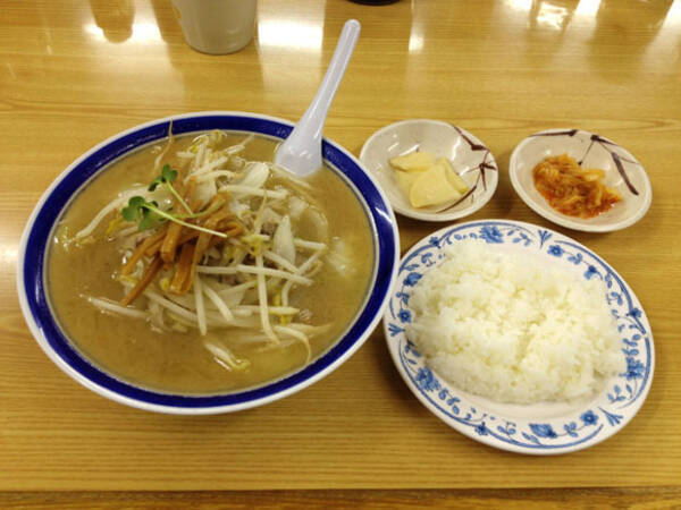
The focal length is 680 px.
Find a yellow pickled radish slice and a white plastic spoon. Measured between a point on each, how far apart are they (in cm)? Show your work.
Yellow pickled radish slice: pixel (433, 188), depth ≈ 49.8 cm
White plastic spoon: pixel (317, 112), depth ≈ 44.2 cm
Difference in the image plane ≈ 9.4 cm
Depth difference = 49.8 - 44.2 = 5.6 cm
Distance = √(difference in the image plane² + depth difference²) = √(9.4² + 5.6²) = 10.9 cm
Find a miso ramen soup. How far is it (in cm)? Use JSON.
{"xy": [208, 265], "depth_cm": 37.8}
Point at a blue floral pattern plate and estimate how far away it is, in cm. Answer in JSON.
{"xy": [543, 415], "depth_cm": 40.1}
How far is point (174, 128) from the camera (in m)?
0.426
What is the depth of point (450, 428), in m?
0.400
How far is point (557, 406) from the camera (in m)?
0.405
